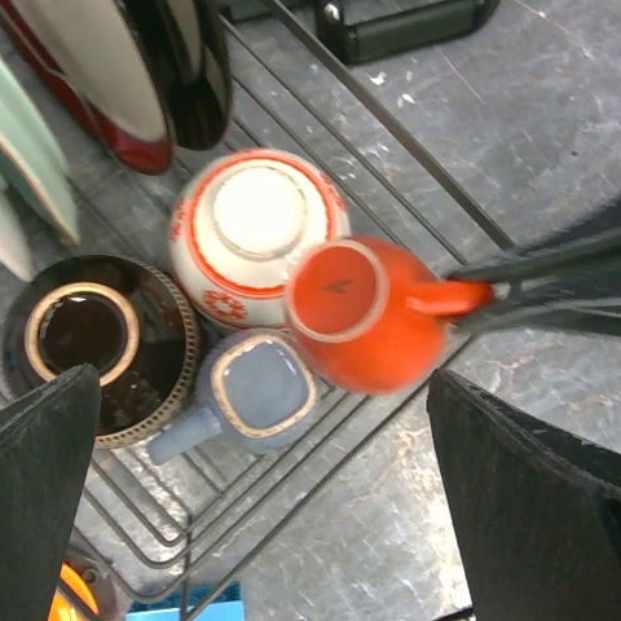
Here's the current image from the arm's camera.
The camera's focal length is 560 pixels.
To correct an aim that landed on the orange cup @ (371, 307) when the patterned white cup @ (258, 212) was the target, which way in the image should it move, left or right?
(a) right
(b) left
b
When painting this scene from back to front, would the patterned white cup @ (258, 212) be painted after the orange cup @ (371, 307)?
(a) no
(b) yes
a
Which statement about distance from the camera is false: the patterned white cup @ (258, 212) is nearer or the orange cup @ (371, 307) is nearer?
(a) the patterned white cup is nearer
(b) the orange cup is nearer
a
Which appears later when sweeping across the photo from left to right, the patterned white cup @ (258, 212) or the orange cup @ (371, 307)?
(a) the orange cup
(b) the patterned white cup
a
